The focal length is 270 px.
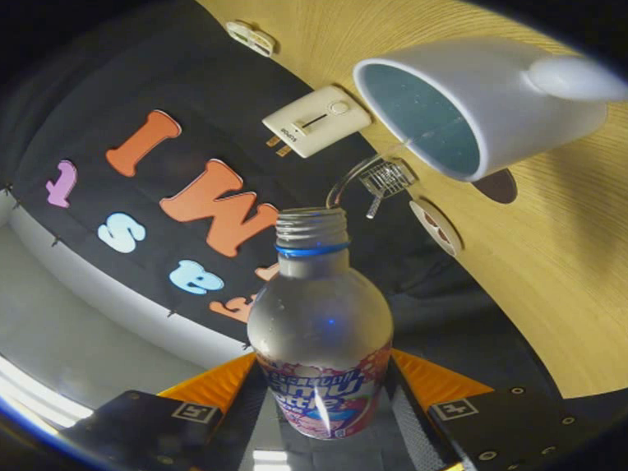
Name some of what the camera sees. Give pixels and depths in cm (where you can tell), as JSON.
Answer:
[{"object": "cup", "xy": [482, 104]}, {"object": "small wire basket", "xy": [389, 178]}, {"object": "white switch-like box", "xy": [316, 121], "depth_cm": 41.3}, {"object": "wooden table", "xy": [604, 248]}]

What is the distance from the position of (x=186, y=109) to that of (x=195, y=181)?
10.56 inches

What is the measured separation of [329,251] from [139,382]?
195.4cm

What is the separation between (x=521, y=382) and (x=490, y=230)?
109.2 centimetres

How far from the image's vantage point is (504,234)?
0.294m

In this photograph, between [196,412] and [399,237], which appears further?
[399,237]

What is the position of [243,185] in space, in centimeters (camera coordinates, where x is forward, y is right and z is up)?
(84.2, -22.7, 19.0)

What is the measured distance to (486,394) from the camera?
2.51 inches

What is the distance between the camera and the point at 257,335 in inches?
3.90

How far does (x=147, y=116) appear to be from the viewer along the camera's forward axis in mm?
595

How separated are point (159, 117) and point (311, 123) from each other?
1.682 ft

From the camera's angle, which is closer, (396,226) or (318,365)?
(318,365)

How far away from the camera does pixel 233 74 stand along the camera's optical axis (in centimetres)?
59.1

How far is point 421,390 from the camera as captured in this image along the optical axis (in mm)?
84

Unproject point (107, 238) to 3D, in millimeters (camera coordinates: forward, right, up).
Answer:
(814, -794, 9)

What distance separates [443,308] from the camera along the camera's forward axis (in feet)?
4.188

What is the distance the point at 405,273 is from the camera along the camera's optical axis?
1380mm

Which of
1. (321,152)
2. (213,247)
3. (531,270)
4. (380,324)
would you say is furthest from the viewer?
(213,247)
